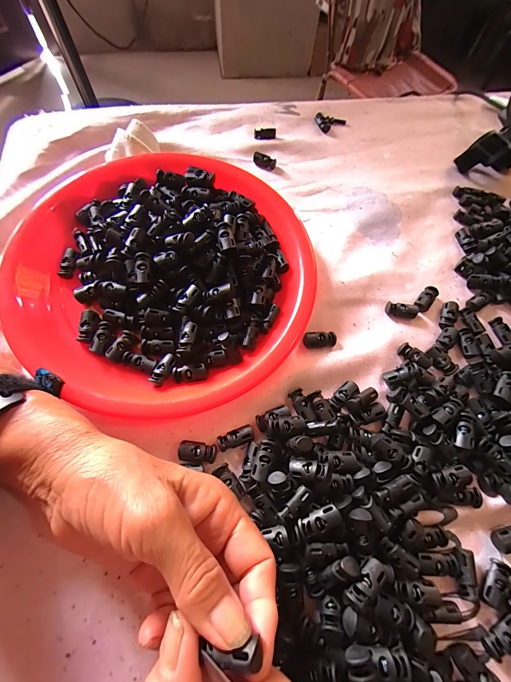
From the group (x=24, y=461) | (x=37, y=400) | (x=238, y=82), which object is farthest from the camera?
(x=238, y=82)

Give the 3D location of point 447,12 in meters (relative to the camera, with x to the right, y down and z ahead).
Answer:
(0.768, -1.316, 1.164)

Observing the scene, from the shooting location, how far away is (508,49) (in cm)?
117.4

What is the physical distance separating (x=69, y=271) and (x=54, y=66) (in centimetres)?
160.0

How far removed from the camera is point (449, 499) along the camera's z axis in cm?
20.8

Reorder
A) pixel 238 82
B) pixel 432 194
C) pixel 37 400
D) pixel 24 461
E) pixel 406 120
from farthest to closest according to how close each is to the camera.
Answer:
1. pixel 238 82
2. pixel 406 120
3. pixel 432 194
4. pixel 37 400
5. pixel 24 461

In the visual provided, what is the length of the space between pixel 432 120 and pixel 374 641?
558 mm

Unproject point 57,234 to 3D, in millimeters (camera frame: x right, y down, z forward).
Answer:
(-180, -96, 263)

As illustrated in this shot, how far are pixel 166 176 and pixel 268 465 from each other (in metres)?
0.280

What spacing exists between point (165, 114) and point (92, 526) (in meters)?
0.435

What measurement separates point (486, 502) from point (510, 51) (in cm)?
182.3

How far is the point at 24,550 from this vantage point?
0.190 metres

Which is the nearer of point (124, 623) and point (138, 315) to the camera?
point (124, 623)

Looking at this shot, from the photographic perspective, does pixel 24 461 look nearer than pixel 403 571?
Yes

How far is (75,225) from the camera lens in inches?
10.76

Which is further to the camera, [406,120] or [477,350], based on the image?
[406,120]

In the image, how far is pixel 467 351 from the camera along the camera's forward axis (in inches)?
10.02

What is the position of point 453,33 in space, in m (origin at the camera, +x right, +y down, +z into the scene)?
(0.841, -1.307, 1.235)

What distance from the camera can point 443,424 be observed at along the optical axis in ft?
0.715

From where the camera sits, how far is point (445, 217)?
1.081 feet

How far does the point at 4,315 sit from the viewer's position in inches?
8.89

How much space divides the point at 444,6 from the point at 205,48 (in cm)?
99.2

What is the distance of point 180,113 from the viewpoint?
0.372m
